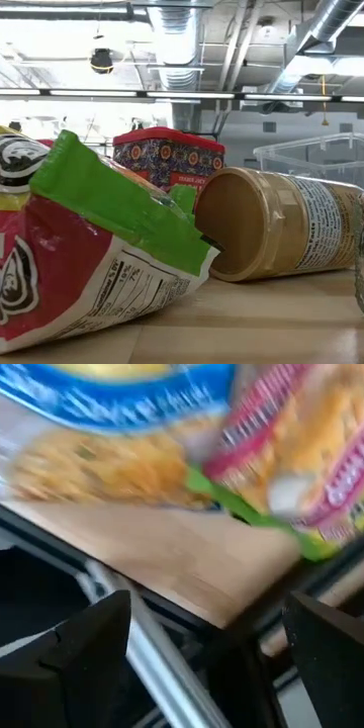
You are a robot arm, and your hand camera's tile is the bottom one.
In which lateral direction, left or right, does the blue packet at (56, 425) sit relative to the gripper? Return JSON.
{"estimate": "left"}
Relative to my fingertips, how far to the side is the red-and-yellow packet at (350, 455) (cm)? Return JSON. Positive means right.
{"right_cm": 6.4}
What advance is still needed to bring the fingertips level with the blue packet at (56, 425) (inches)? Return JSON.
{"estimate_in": 1.4}
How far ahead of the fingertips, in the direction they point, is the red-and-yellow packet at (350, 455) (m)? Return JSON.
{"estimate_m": 0.049}
